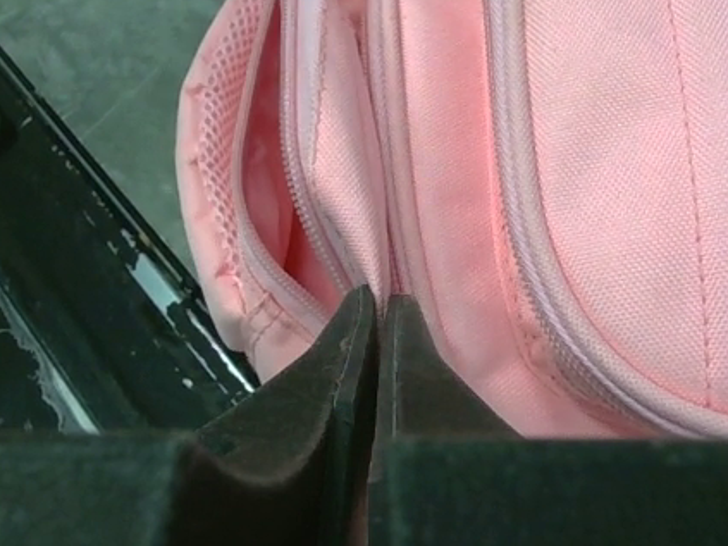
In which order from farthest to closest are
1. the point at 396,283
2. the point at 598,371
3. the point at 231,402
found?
the point at 231,402 → the point at 396,283 → the point at 598,371

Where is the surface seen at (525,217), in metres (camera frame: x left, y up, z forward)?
(-0.032, 0.011, 0.147)

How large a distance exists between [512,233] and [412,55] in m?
0.049

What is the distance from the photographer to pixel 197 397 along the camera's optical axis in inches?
12.49

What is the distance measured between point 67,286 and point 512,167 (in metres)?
0.259

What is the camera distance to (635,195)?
0.476 feet

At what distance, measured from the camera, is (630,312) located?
14.2 cm

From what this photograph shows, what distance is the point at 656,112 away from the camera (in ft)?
0.484

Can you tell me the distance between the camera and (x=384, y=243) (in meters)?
0.156

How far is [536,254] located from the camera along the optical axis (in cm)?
14.5

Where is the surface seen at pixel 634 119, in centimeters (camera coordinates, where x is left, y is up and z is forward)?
(-5.6, 3.1, 14.8)

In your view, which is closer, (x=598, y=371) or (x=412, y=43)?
(x=598, y=371)

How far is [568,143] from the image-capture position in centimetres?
15.0

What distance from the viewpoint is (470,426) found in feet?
0.269

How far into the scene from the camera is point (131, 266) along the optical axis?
0.342 meters

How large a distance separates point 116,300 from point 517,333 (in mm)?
232

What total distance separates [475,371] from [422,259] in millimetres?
26

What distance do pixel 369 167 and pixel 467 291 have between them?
1.32 inches

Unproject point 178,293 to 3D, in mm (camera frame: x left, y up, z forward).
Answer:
(80, -8, 332)

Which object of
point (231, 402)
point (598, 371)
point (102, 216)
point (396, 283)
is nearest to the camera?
point (598, 371)

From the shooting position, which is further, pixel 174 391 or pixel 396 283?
pixel 174 391

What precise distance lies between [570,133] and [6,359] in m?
0.290
